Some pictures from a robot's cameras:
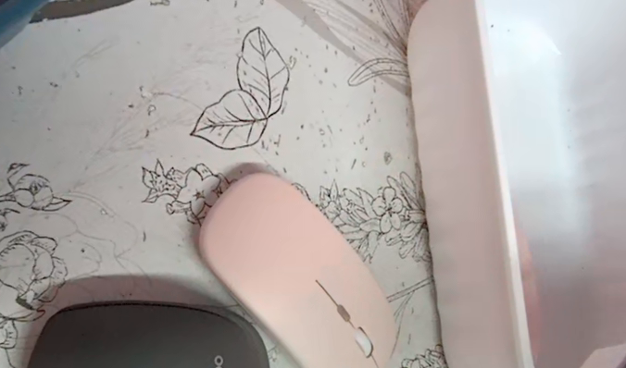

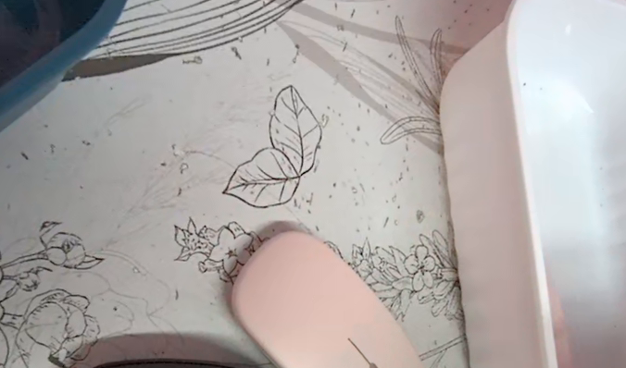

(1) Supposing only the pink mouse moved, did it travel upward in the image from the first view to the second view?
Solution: no
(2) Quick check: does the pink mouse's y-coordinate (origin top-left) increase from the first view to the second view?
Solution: yes
